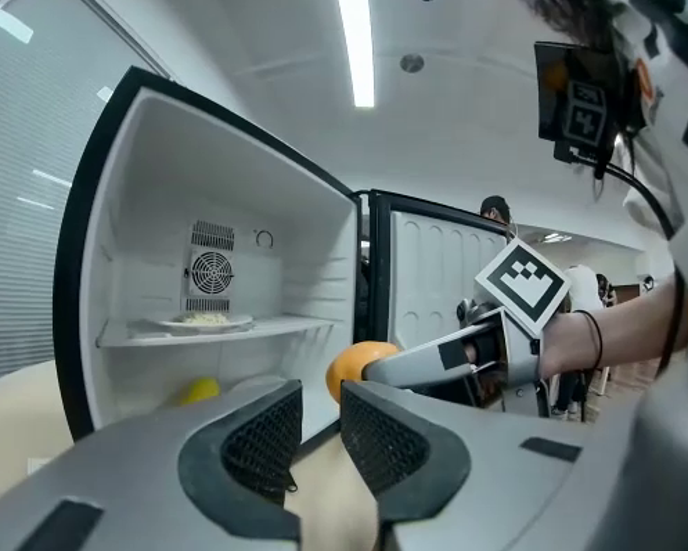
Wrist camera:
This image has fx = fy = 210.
Is the spot at pixel column 357, row 266 set back farther from the camera than the spot at pixel column 475, row 180? -> No.
Guess how far the spot at pixel column 442, row 132 is from the lens. [feet] -> That's 8.3 feet.
please estimate depth for the spot at pixel column 467, row 162
[feet] -> Roughly 8.1 feet.
What's the distance from my viewpoint to the spot at pixel column 457, row 158? [feet] -> Somewhere near 8.2 feet.
Is the gap between the camera and the spot at pixel column 283, row 119 smaller than 3.4 feet? -> No.
What depth does the camera see the spot at pixel column 500, row 151 at? [feet] -> The depth is 7.8 feet.
